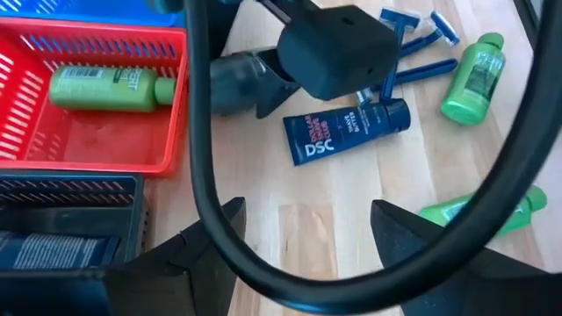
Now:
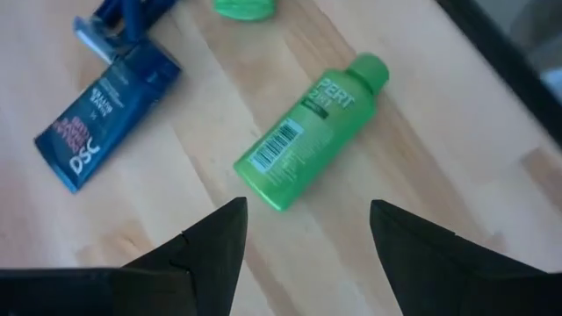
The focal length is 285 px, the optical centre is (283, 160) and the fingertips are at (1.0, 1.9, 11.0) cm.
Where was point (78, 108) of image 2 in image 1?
[331, 117]
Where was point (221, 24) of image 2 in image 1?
[433, 112]
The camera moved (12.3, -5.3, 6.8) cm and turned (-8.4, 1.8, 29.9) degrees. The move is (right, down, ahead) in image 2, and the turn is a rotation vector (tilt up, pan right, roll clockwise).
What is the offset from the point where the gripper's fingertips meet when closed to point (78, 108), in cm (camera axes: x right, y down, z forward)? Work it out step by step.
In image 1: (331, 117)
Lens distortion: small
With the camera's turn undone = (331, 117) rotated by (8.4, -1.8, -29.9) degrees = (284, 58)
Disparity in x = 284 - 78 = 206 px
Pixels from centre = 284 - 283 = 1 px
Depth = (focal length · move right - pixels from centre · move ahead) / disparity = (285 · 12.3 - 1 · 6.8) / 206 = (3505.5 - 6.8) / 206 = 3498.7 / 206 = 17.0 cm
Right of the camera ≈ -12.4 cm
Down from the camera ≈ -3.2 cm
Offset = (right, down, depth) - fingertips = (-12.4, -3.2, 17.0) - (1.0, 1.9, 11.0) = (-13.4, -5.1, 6.0) cm
Between the fingers? no
